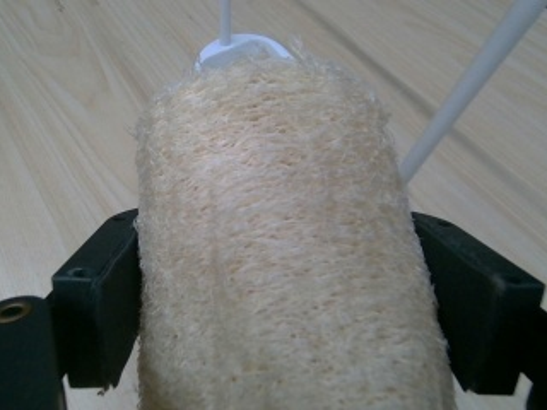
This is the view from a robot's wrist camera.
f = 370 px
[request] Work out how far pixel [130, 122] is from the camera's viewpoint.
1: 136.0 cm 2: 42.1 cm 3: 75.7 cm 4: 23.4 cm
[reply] 4
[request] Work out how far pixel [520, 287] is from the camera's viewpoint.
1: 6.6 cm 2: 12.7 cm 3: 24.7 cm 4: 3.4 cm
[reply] 1
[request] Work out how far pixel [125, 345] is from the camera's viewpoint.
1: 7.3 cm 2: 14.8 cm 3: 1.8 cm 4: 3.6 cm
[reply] 1
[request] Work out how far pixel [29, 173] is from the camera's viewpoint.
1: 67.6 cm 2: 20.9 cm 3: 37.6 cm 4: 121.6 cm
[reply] 2
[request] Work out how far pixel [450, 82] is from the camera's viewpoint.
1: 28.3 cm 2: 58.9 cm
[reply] 1
